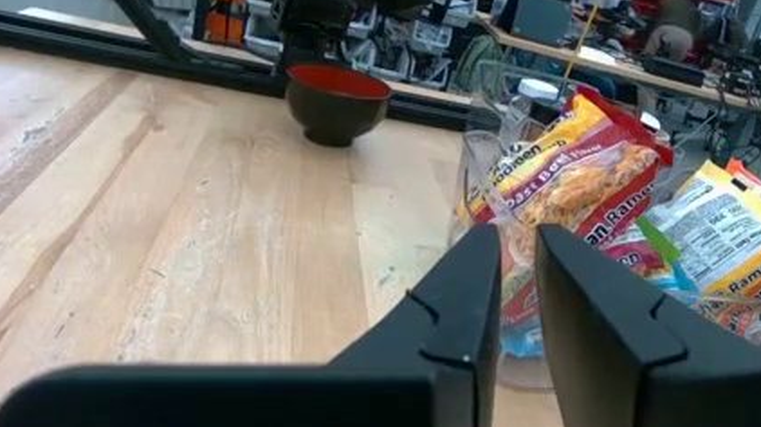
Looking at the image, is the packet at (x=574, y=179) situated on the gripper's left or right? Right.
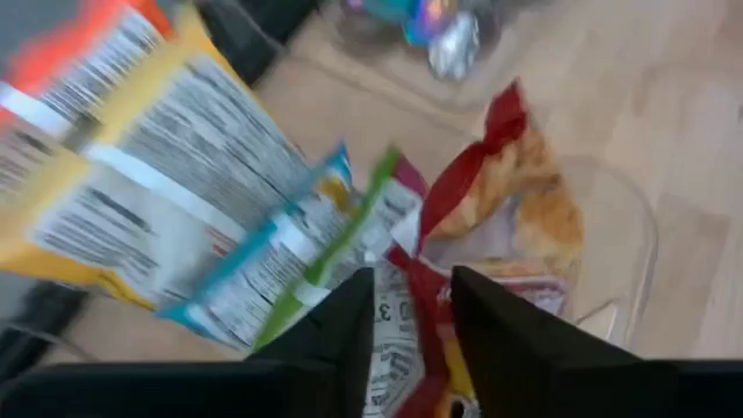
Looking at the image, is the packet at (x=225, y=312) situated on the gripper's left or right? Left.
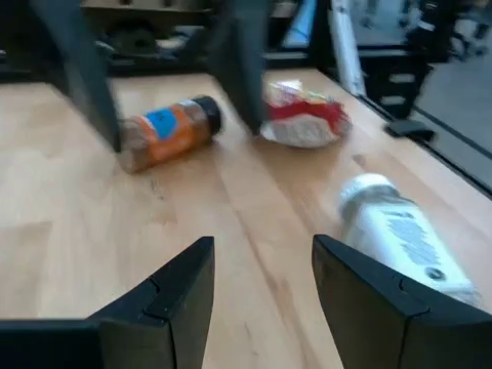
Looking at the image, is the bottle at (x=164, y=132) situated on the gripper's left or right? Left.
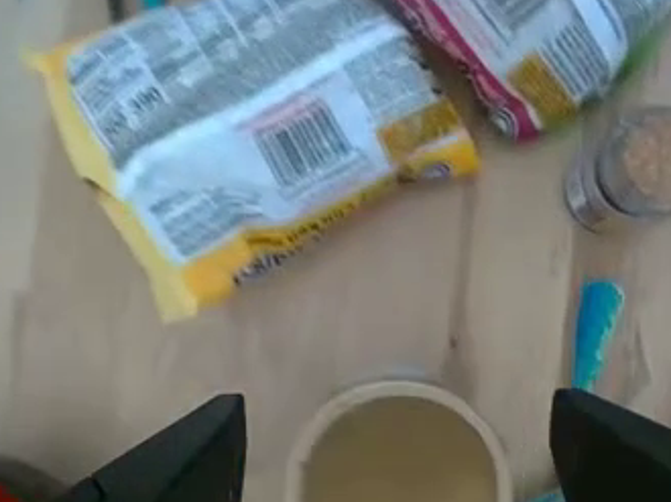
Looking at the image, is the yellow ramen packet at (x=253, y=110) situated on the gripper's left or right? Left.
